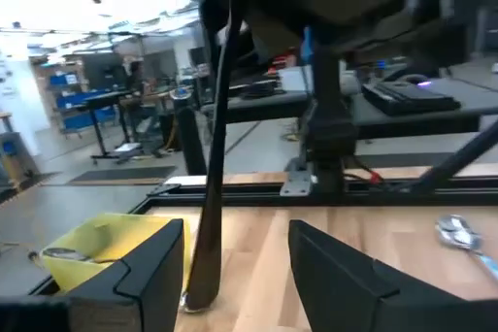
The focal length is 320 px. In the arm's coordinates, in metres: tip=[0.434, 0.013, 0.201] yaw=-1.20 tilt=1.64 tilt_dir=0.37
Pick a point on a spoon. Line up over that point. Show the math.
Spoon: at (459, 237)
Spot straight below the gripper: below the picture
Gap right in the picture ≈ 0.280 m
Gap up in the picture ≈ 0.254 m
Picture right, in the arm's axes = (cos(yaw), sin(yaw)) = (cos(-1.20), sin(-1.20)) = (0.362, -0.932)
Picture up, in the arm's axes = (-sin(yaw), cos(yaw)) = (0.932, 0.362)
Move = gap right × picture right + gap up × picture up = 0.280 × (0.362, -0.932) + 0.254 × (0.932, 0.362) = (0.338, -0.169) m
Target = tip + move = (0.434, 0.013) + (0.338, -0.169) = (0.772, -0.156) m
Length of the move = √(0.338² + (-0.169)²) = 0.378 m
Lined up already (within 0.02 m)? 0.378 ≥ 0.02, so no
